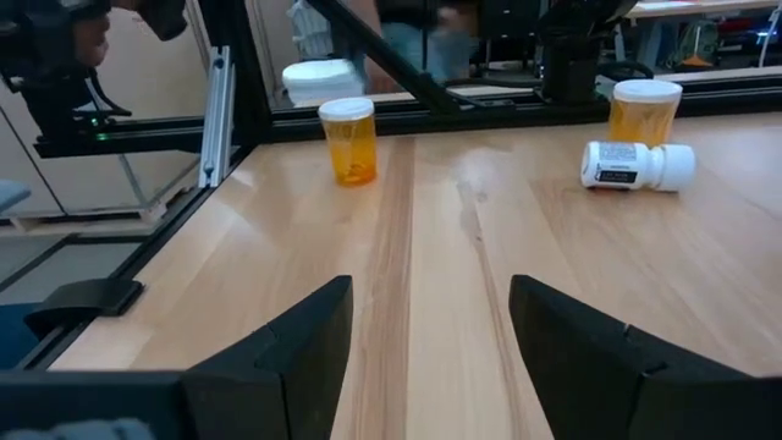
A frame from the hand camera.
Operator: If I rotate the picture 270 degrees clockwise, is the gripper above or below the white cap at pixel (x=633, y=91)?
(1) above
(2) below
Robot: 2
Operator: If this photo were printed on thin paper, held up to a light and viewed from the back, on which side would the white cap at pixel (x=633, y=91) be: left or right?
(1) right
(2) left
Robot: 2
